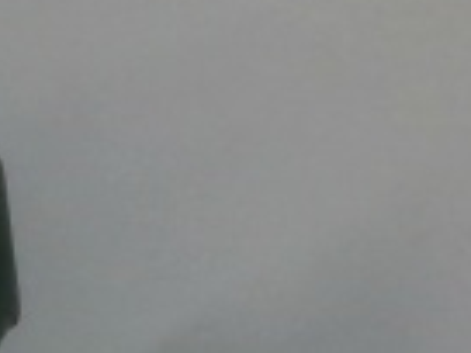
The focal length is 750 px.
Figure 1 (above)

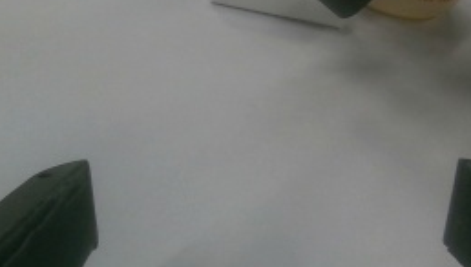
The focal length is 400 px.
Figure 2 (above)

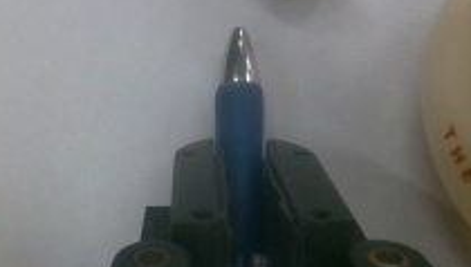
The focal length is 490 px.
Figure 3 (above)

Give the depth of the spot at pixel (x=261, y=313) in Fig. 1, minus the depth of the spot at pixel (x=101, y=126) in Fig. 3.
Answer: 2.3 centimeters
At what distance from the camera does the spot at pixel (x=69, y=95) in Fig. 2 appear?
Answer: 18.4 centimeters
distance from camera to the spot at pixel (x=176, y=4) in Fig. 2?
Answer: 25.5 centimeters
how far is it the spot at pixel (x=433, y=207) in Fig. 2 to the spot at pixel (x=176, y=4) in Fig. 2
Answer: 18.8 centimeters
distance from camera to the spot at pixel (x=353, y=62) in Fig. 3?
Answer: 13.3 centimeters
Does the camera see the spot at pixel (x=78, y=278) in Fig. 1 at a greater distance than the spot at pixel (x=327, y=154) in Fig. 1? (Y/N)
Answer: N
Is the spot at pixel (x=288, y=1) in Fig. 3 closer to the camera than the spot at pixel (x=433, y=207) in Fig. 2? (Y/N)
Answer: Y
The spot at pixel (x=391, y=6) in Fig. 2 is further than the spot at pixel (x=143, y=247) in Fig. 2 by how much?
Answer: 14.4 centimeters
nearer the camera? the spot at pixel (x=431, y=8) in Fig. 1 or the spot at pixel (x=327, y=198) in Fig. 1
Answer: The spot at pixel (x=327, y=198) in Fig. 1
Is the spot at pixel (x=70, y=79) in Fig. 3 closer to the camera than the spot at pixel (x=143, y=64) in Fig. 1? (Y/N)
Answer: Y
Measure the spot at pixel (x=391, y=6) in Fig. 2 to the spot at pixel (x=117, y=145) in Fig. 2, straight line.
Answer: 21.9 centimeters
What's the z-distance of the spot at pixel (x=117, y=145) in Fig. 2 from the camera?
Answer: 16.9 centimeters
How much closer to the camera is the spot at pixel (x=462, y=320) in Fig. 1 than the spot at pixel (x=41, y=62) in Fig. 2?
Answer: 4.4 centimeters
